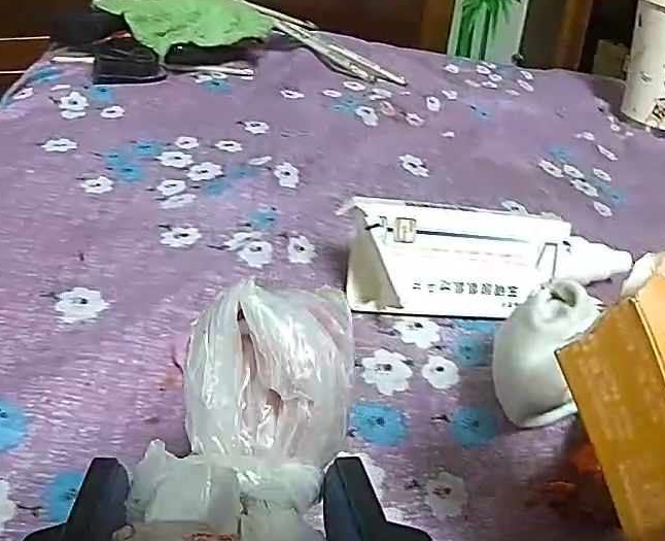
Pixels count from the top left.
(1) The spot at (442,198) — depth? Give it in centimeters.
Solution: It's 42.5 cm away.
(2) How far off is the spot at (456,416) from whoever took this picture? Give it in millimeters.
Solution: Somewhere near 253 mm.
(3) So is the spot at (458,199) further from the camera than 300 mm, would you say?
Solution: Yes.
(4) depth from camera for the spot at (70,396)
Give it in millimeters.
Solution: I'd estimate 221 mm.
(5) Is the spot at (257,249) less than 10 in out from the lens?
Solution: No.
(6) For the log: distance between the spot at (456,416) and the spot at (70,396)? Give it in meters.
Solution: I get 0.154 m.
